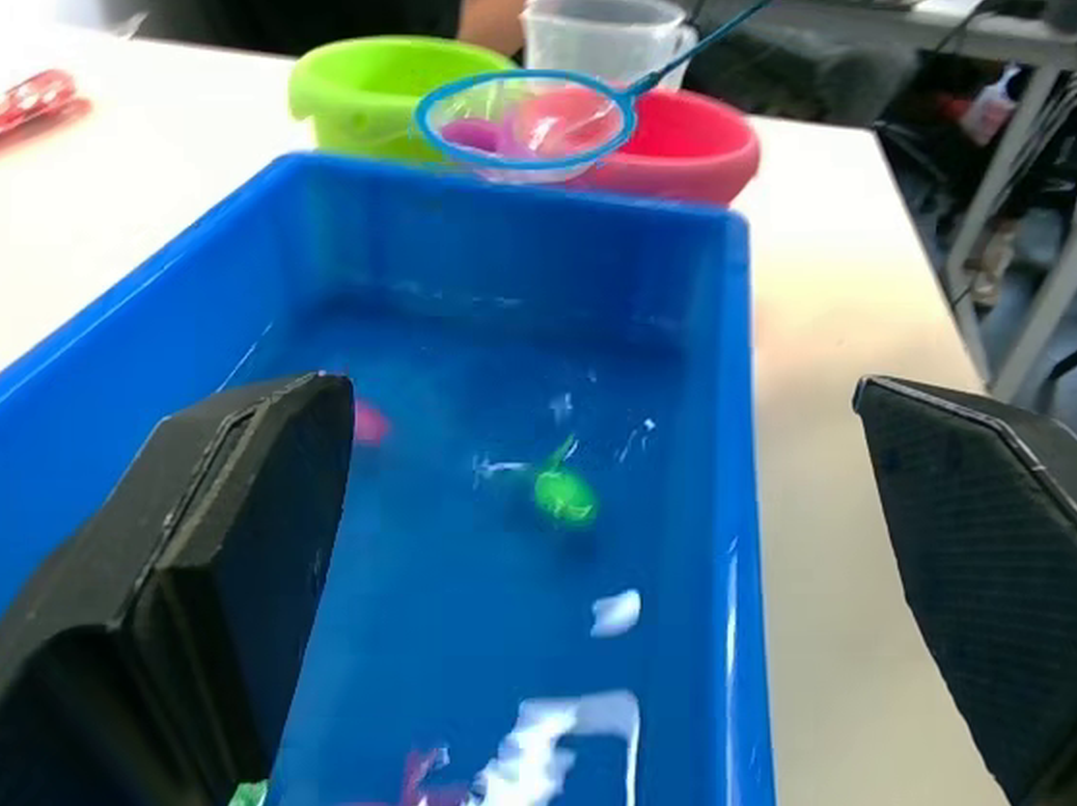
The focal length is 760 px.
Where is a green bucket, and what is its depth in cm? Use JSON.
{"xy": [354, 116], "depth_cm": 32.5}
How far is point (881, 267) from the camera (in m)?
0.463
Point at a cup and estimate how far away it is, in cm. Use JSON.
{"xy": [614, 35], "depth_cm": 41.2}
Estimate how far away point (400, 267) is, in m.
0.328
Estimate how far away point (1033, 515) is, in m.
0.065
